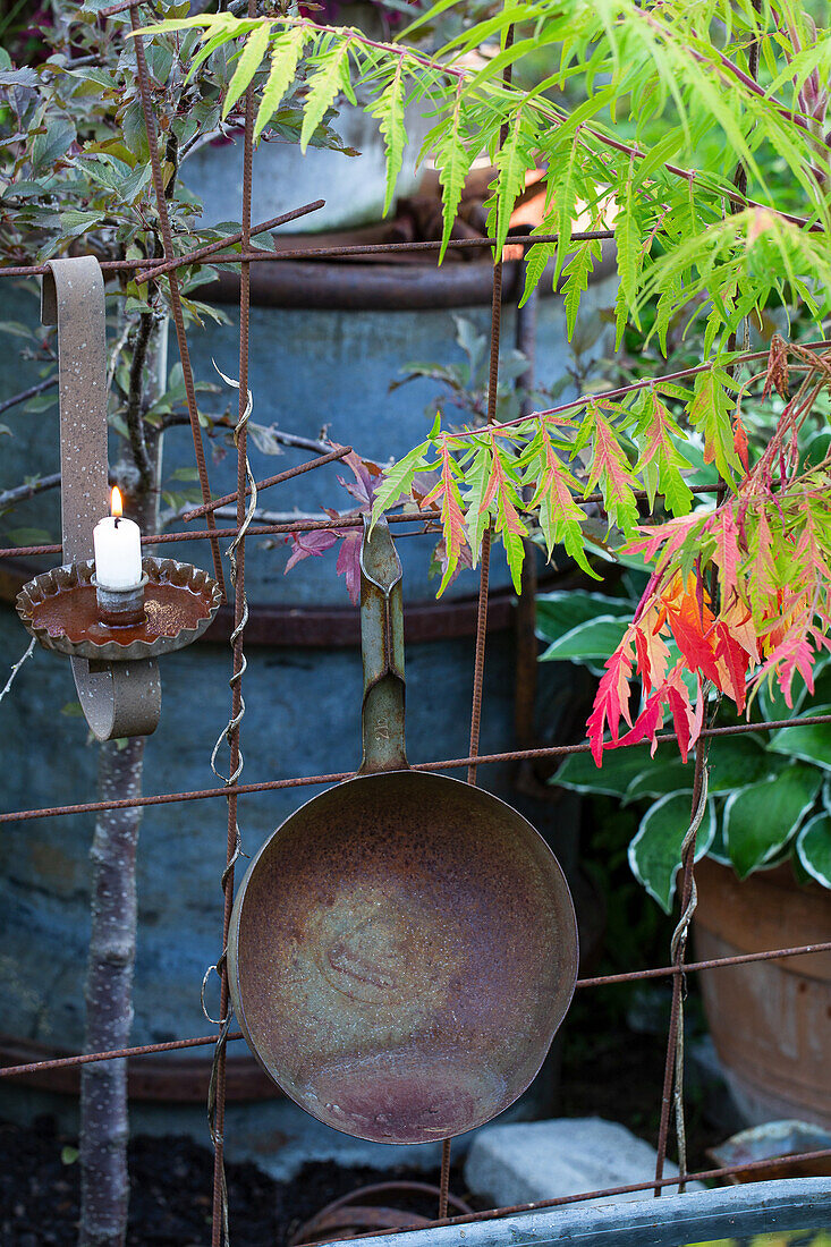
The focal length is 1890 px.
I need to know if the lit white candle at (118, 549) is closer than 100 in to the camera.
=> yes
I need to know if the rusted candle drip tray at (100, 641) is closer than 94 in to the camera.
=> yes
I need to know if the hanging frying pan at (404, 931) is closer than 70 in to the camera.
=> yes
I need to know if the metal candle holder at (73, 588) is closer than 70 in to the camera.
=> yes
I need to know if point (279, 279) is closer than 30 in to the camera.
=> no
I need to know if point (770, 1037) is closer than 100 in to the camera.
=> yes
